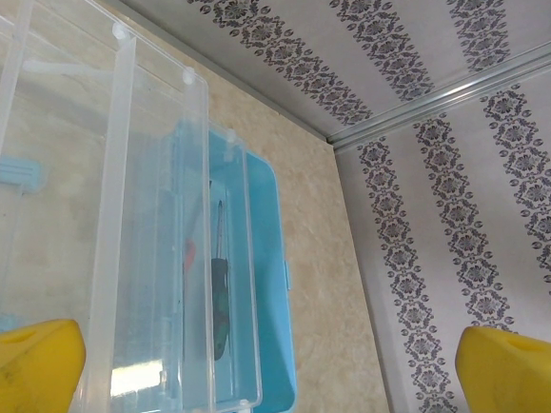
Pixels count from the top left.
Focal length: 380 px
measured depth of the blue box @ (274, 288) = 405 millimetres
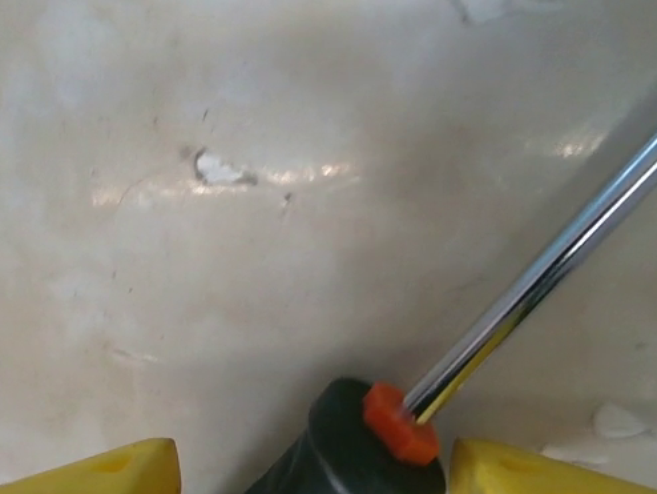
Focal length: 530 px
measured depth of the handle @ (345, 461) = 82 millimetres
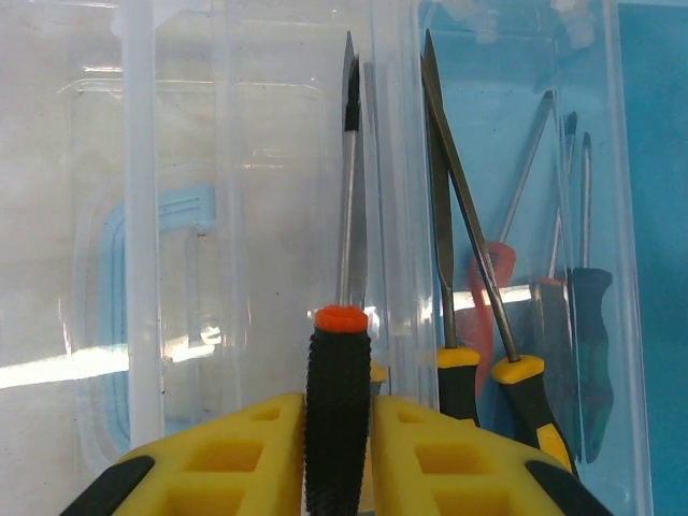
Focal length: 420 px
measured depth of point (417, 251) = 148 millimetres
